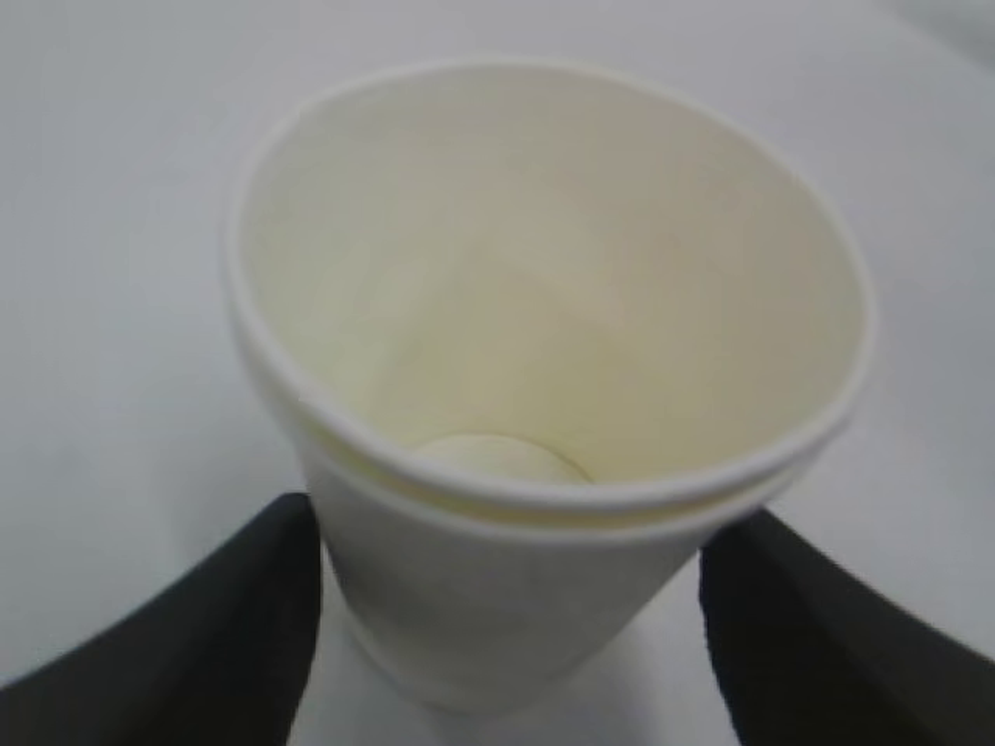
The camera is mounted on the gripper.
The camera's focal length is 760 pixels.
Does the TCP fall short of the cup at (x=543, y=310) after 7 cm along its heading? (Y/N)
N.
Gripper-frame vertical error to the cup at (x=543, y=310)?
3.0 cm up.
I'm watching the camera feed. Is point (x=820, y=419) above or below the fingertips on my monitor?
Above.
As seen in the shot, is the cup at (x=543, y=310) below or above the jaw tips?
Above.
